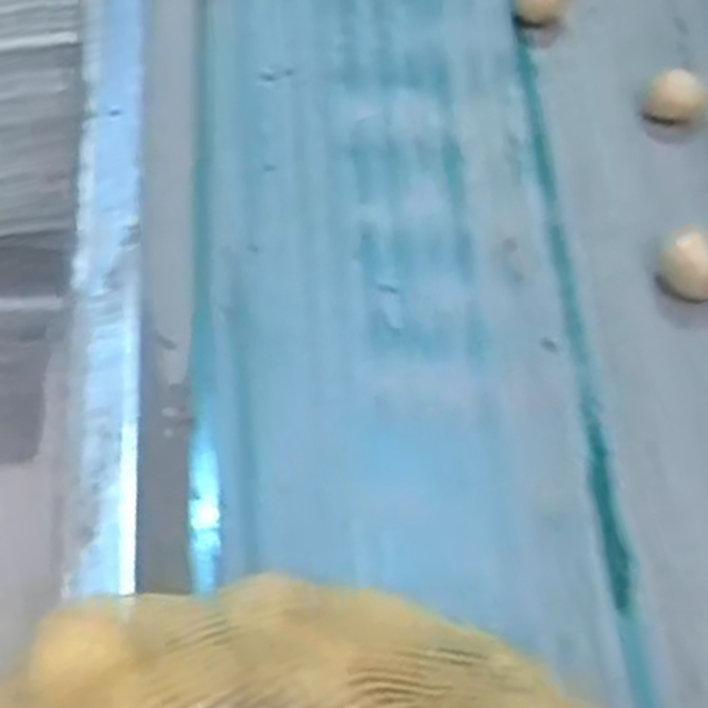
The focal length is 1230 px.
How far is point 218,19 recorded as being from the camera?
36.90 inches

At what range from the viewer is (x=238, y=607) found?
22.40 inches

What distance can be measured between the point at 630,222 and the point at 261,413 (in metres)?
0.275

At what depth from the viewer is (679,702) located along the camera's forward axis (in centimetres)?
67.8

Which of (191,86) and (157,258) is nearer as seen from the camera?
(157,258)

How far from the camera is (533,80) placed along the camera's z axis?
0.914 m

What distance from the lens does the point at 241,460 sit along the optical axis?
2.388 feet

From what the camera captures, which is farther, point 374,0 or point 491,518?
point 374,0

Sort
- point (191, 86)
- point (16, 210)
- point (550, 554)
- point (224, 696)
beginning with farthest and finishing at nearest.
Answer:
point (16, 210), point (191, 86), point (550, 554), point (224, 696)

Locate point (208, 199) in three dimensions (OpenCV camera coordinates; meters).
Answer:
(-0.098, -0.103, 0.842)

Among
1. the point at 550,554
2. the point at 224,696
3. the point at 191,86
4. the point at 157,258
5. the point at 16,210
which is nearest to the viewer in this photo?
the point at 224,696

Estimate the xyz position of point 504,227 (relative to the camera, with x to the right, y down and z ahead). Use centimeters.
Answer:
(9.6, -8.1, 84.6)

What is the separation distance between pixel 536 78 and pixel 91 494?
0.454 meters

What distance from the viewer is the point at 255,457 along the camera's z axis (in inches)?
28.79

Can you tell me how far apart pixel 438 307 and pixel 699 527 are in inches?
8.19

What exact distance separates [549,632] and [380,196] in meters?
0.320

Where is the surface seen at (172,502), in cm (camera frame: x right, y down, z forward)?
(-10.5, 8.6, 71.0)

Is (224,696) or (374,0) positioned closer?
(224,696)

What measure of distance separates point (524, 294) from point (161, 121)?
27.6cm

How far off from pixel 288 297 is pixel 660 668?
0.316m

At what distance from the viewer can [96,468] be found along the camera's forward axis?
0.667m

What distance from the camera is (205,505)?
71.2 cm

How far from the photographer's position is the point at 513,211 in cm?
85.4
